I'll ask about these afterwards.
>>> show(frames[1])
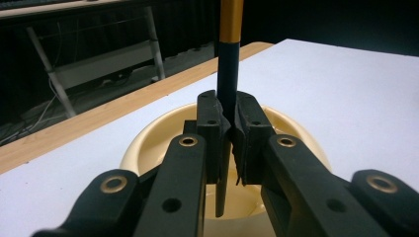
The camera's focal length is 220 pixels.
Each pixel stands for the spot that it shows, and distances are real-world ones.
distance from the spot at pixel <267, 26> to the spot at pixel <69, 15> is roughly 0.879 meters
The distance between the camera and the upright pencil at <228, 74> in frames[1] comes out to 0.098 meters.
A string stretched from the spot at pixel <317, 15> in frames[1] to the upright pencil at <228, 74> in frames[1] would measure 0.936 meters.
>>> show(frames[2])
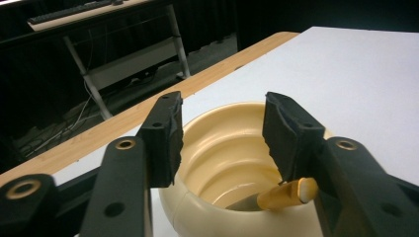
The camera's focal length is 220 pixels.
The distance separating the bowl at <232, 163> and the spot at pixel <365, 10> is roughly 0.899 meters.
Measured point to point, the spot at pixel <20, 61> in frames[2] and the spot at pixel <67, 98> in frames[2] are 0.342 meters apart.
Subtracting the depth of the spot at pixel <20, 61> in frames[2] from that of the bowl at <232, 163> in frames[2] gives -1.148 meters.
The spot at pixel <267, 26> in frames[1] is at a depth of 1.088 meters.
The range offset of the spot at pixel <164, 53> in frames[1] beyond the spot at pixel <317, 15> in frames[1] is 1.432 meters.
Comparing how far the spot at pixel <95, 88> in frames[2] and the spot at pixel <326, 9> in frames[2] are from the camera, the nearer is the spot at pixel <326, 9> in frames[2].
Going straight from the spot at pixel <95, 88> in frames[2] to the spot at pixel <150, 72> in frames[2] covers 0.708 meters.
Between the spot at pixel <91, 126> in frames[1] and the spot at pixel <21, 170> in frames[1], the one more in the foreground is the spot at pixel <21, 170> in frames[1].
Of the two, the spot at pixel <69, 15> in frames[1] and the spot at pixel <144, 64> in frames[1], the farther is the spot at pixel <144, 64> in frames[1].
